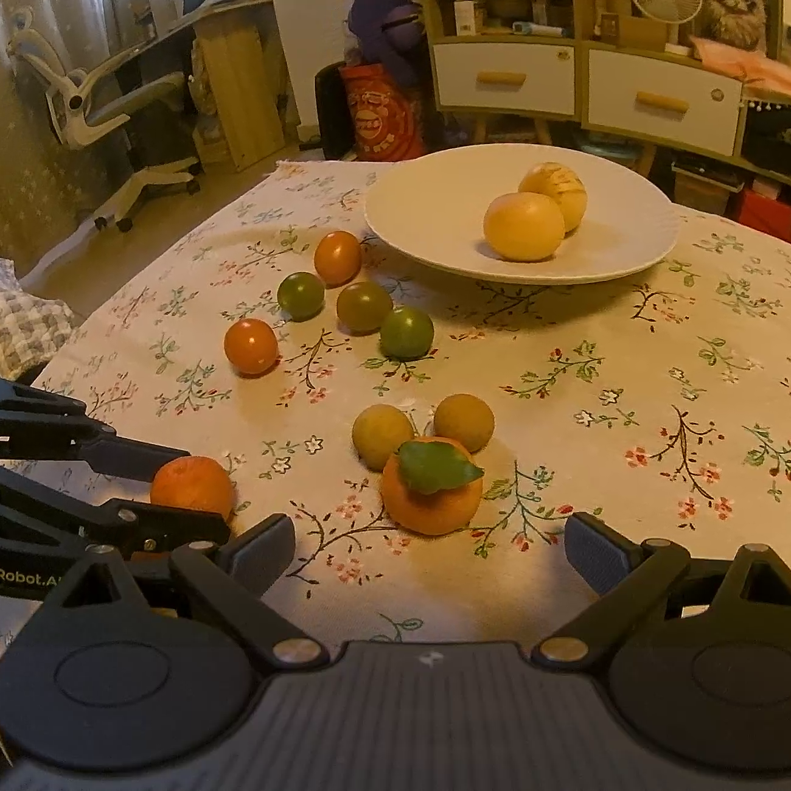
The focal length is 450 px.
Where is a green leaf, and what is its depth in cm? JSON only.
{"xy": [431, 468], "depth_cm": 14.7}
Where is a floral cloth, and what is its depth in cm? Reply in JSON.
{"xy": [725, 397], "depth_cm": 19.1}
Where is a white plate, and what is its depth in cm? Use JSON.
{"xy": [428, 207], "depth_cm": 30.3}
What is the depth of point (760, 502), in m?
0.154
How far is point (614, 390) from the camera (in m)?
0.201
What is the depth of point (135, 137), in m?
1.311
